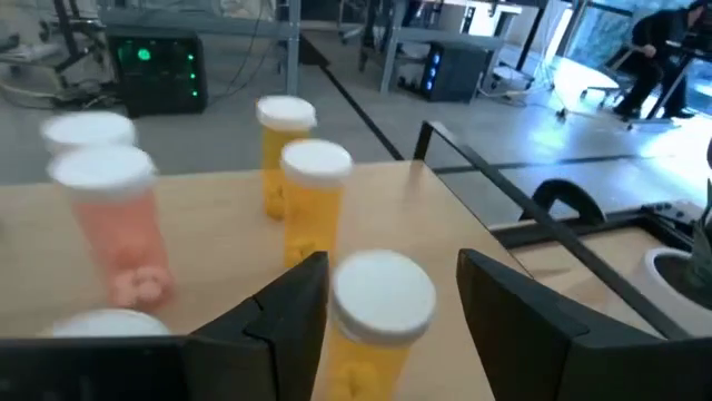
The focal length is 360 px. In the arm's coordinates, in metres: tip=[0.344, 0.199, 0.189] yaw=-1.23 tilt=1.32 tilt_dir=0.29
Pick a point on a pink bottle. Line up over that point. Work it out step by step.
Pink bottle: pixel (112, 224)
Spot straight below the gripper: (359, 363)
Error right in the image ≈ -0.089 m
Error up in the image ≈ 0.012 m
Image right, in the arm's axes = (cos(yaw), sin(yaw)) = (cos(-1.23), sin(-1.23)) = (0.334, -0.942)
Image up, in the arm's axes = (-sin(yaw), cos(yaw)) = (0.942, 0.334)
Move = error right × image right + error up × image up = -0.089 × (0.334, -0.942) + 0.012 × (0.942, 0.334) = (-0.018, 0.088) m
Target = tip + move = (0.344, 0.199) + (-0.018, 0.088) = (0.326, 0.287) m
Length of the move = √((-0.018)² + 0.088²) = 0.090 m
Already lined up (within 0.02 m)? 0.090 ≥ 0.02, so no
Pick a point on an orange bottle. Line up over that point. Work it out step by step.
Orange bottle: pixel (381, 300)
Spot straight below the gripper: (359, 363)
Error right in the image ≈ -0.006 m (measured in the arm's xy plane; from this camera angle, the point appears right of the landing spot)
Error up in the image ≈ -0.021 m (measured in the arm's xy plane; from this camera angle, the point appears above the landing spot)
Image right, in the arm's axes = (cos(yaw), sin(yaw)) = (cos(-1.23), sin(-1.23)) = (0.334, -0.942)
Image up, in the arm's axes = (-sin(yaw), cos(yaw)) = (0.942, 0.334)
Move = error right × image right + error up × image up = -0.006 × (0.334, -0.942) + (-0.021) × (0.942, 0.334) = (-0.022, -0.001) m
Target = tip + move = (0.344, 0.199) + (-0.022, -0.001) = (0.322, 0.198) m
Length of the move = √((-0.022)² + (-0.001)²) = 0.022 m
Already lined up (within 0.02 m)? 0.022 ≥ 0.02, so no
